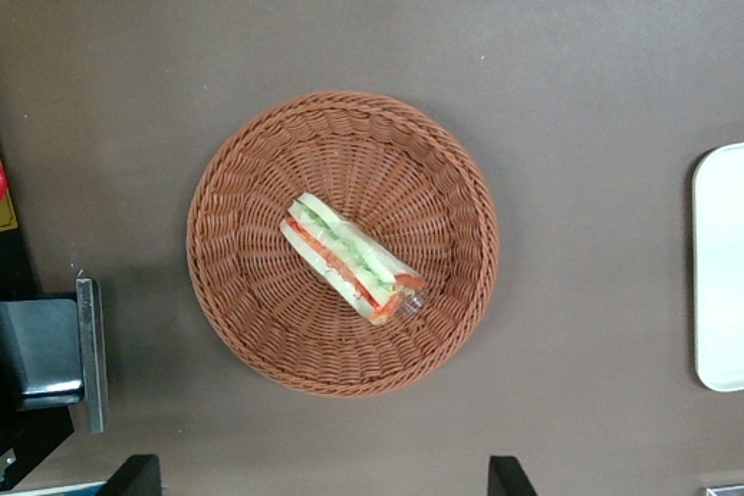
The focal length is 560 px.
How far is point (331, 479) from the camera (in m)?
0.655
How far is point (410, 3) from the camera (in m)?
0.513
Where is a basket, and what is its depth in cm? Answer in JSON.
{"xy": [250, 324], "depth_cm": 56.8}
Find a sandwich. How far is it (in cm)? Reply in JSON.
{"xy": [352, 259], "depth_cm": 47.9}
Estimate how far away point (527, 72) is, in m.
0.527
